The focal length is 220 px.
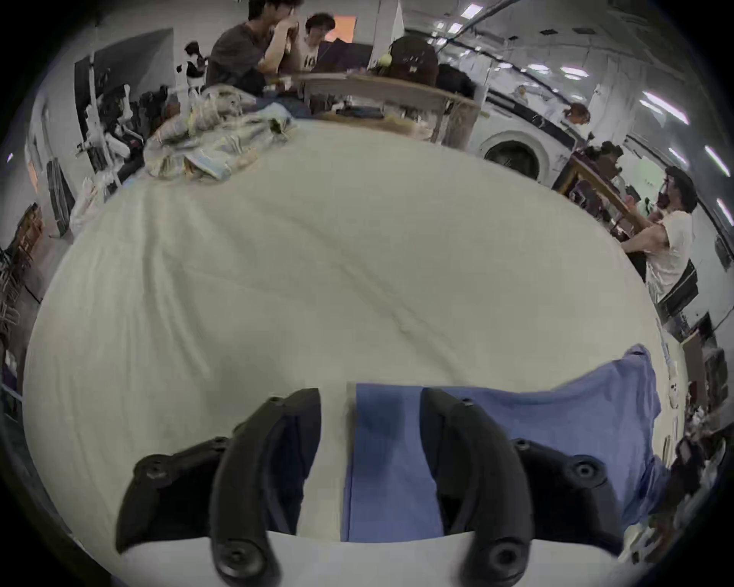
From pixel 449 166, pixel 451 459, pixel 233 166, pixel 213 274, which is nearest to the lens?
pixel 451 459

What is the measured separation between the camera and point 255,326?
154 mm

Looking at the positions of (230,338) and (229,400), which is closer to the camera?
(229,400)

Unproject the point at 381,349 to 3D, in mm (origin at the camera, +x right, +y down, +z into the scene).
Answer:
(11, 42, 160)

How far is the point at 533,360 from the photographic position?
0.560ft

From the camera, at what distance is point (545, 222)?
0.358m

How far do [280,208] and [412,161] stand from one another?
0.298 metres

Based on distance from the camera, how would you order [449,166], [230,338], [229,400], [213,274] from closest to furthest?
[229,400] → [230,338] → [213,274] → [449,166]

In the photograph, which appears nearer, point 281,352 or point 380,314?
point 281,352

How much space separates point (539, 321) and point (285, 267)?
279mm

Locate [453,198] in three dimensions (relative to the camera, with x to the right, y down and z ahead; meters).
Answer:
(0.142, -0.158, 0.318)

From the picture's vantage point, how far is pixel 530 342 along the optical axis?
0.182 metres

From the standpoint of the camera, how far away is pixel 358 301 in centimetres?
18.0

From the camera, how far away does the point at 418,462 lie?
11.6cm

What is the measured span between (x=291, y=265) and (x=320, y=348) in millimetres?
84

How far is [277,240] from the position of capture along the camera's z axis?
207 mm

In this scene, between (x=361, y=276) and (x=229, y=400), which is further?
(x=361, y=276)

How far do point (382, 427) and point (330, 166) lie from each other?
0.362m

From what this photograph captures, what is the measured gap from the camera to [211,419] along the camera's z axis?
0.361ft

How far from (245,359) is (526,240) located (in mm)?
402

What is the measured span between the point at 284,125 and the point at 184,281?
0.410m

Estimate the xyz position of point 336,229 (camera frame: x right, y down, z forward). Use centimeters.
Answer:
(-3.3, -7.0, 22.8)

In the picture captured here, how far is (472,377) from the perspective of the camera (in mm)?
156
